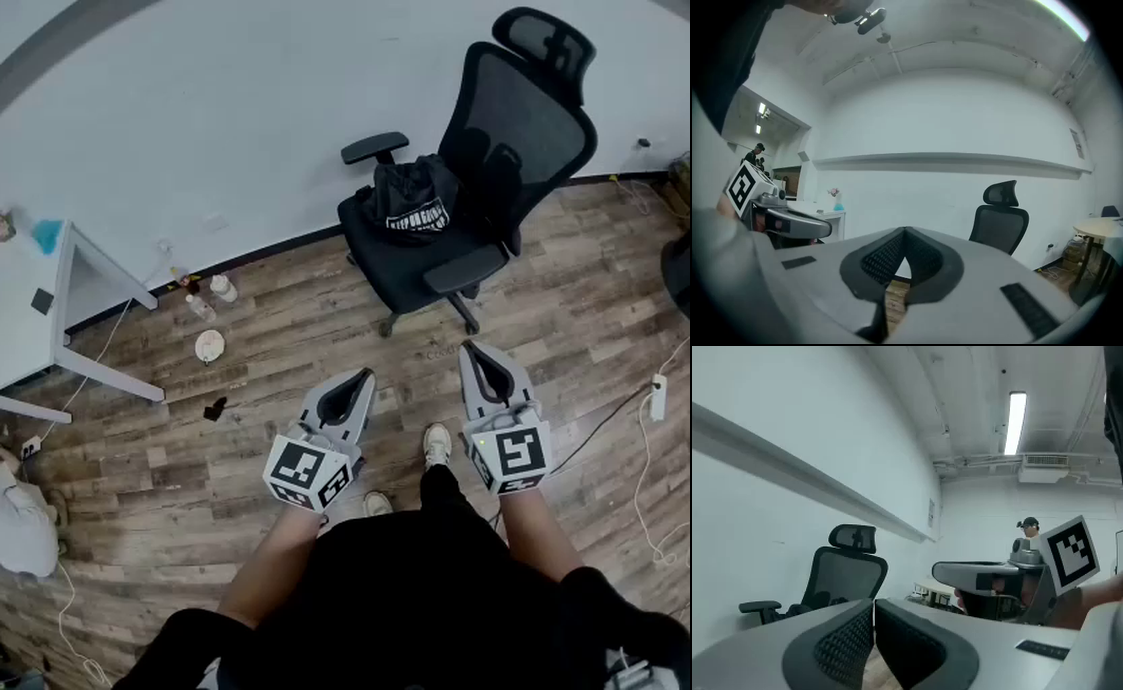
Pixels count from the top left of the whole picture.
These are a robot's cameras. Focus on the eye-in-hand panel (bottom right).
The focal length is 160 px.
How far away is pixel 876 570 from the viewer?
2.687 feet

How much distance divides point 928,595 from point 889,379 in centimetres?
315.7

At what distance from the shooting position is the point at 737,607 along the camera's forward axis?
46.0 cm

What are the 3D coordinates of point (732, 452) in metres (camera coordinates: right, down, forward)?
(-0.842, -0.346, 0.465)

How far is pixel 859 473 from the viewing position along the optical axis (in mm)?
1197

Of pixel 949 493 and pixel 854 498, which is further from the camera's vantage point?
pixel 949 493

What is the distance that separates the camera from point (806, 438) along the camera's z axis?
74.3cm

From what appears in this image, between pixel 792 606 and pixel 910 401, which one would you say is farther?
pixel 910 401

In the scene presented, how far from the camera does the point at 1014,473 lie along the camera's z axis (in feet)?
11.870

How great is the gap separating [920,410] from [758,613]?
9.397 feet

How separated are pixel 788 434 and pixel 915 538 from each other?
93.62 inches

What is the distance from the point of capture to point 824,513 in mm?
1060

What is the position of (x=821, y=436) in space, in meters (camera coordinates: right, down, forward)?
(-0.516, -0.527, 0.839)

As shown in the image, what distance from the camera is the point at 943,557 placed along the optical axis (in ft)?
12.194

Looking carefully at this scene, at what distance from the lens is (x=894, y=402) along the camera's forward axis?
178.5 cm

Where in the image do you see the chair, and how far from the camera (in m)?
[837,576], 0.836 m

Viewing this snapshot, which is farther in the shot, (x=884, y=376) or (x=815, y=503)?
(x=884, y=376)

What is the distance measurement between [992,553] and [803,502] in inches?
145.39
